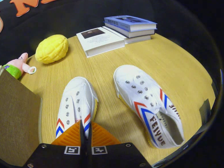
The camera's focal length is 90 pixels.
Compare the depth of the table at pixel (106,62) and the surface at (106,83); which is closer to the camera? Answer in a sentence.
From the camera's viewpoint, the closer of the table at pixel (106,62) and the surface at (106,83) is the surface at (106,83).
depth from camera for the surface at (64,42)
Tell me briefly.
The surface at (64,42) sits 31.6cm from the camera.
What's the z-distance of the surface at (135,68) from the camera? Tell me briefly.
The surface at (135,68) appears at a camera distance of 21.9cm.
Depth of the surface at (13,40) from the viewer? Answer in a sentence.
From where the picture was taken, the surface at (13,40) is about 33.7cm away.
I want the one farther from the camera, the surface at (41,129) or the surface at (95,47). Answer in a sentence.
Between the surface at (41,129) and the surface at (95,47), the object deeper in the scene is the surface at (95,47).
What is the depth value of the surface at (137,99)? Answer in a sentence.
As far as I can tell, the surface at (137,99) is 16.8cm from the camera.
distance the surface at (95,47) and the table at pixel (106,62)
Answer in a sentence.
The actual distance between the surface at (95,47) and the table at pixel (106,62) is close to 8.4cm.
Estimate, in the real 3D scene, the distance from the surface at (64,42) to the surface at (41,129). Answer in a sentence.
The straight-line distance between the surface at (64,42) and the surface at (41,129) is 37.7cm.
